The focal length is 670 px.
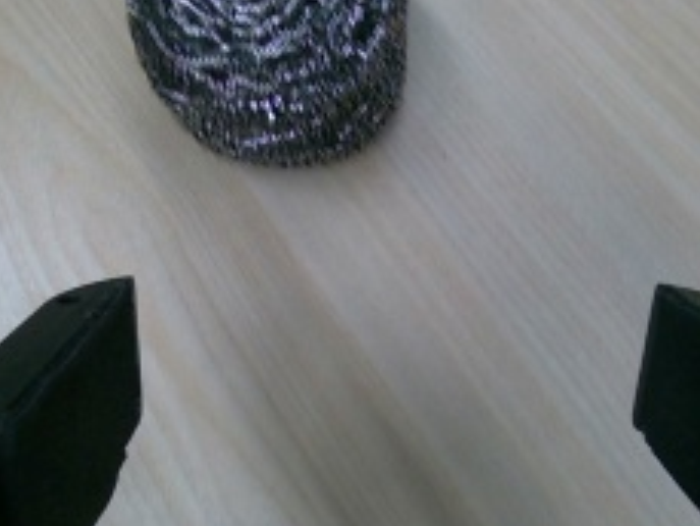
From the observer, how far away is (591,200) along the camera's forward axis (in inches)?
6.21

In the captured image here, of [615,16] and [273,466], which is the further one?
[615,16]

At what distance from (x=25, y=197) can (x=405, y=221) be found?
9.3 centimetres

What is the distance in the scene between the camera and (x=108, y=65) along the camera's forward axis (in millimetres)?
168

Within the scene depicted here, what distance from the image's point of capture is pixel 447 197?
159mm

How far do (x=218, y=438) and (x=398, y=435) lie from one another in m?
0.040

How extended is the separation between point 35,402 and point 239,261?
92 mm

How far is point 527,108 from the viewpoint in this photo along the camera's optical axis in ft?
0.535

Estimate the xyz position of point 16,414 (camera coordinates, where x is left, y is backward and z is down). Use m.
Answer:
(0.032, -0.062, 0.014)

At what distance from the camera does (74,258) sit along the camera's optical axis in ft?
0.513

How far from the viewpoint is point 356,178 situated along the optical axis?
0.525ft

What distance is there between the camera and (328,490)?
14.4cm

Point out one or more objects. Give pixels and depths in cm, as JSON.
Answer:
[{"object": "ball", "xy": [270, 22], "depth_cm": 12.8}]

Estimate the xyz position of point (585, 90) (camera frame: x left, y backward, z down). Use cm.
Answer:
(-5.7, -16.4, -4.2)

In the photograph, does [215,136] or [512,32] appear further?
[512,32]

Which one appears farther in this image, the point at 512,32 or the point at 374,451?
the point at 512,32

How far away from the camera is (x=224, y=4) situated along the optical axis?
0.419 feet

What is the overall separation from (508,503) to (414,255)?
58 mm
